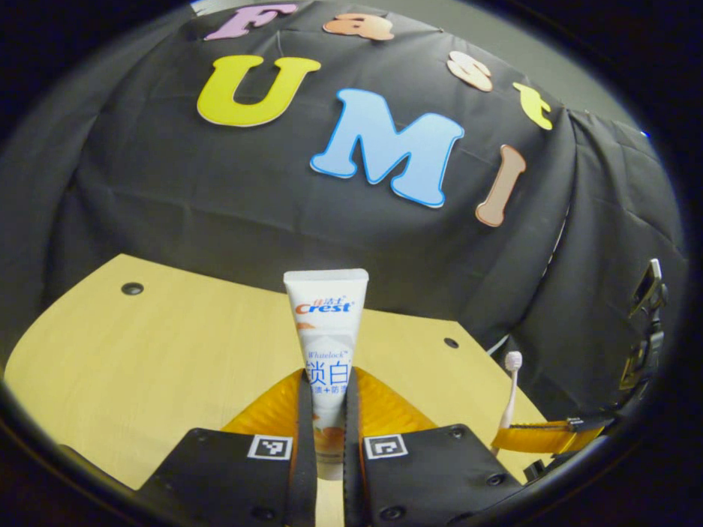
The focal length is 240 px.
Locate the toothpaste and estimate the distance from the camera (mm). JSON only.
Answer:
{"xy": [328, 332], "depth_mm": 96}

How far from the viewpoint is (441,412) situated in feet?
1.30

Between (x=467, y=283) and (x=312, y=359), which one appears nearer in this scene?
(x=312, y=359)

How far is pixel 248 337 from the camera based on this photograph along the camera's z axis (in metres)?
0.44

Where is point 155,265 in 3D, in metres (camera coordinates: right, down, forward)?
(-0.572, 0.002, 0.534)

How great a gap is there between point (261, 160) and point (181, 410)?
62.9 cm

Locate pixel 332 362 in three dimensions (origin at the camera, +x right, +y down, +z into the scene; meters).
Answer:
(-0.008, 0.053, 0.103)

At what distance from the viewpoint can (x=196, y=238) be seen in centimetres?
56.6

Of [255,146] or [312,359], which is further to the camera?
[255,146]

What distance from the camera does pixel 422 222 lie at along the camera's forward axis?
0.69 m

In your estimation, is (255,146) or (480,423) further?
(255,146)

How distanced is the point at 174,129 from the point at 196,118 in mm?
71

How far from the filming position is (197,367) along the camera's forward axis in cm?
30.5

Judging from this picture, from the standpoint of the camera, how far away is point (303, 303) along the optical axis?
0.09m

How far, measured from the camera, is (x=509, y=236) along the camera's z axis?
0.73m

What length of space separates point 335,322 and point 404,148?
65.7 centimetres

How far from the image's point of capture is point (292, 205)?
59.7cm

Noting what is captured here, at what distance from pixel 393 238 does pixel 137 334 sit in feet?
2.27
